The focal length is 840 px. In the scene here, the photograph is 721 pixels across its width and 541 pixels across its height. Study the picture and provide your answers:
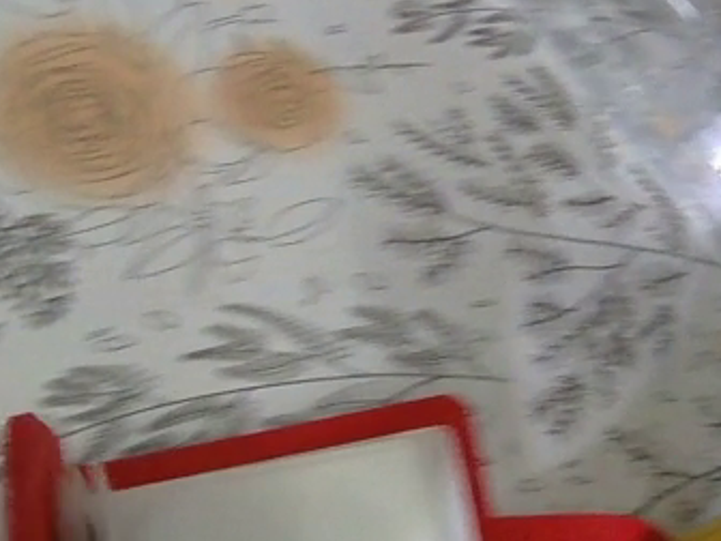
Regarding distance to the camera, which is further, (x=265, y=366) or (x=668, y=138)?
(x=668, y=138)

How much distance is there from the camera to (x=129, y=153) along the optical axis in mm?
183

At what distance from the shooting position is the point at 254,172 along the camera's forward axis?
0.193 m

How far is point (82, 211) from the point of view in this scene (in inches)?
6.91

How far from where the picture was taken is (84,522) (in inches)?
5.98

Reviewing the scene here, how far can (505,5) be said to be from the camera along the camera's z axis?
24.2cm

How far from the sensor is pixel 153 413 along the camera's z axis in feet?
0.546

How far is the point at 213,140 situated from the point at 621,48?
13.4cm

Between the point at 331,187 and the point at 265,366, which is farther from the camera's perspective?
the point at 331,187

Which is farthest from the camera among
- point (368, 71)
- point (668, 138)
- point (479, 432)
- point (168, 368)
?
point (668, 138)

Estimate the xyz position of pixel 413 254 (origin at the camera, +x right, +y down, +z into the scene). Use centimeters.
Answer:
(1.3, -0.4, 20.1)

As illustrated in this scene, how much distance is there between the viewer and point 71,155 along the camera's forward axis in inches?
7.04

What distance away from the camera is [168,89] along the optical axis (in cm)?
19.2

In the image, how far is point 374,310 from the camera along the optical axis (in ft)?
0.629

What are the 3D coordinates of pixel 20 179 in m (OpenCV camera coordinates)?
(-0.067, -0.018, 0.173)

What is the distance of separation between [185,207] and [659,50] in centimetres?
16.3

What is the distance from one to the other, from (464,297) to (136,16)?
0.322 feet

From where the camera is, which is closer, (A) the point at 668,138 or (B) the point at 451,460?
(B) the point at 451,460

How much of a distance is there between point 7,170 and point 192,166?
0.119ft

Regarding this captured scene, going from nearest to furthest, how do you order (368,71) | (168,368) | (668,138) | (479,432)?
(168,368) < (479,432) < (368,71) < (668,138)

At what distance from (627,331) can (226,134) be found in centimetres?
11.4

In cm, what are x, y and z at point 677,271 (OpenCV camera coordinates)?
(9.1, 0.0, 23.2)

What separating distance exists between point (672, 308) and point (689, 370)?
0.059ft
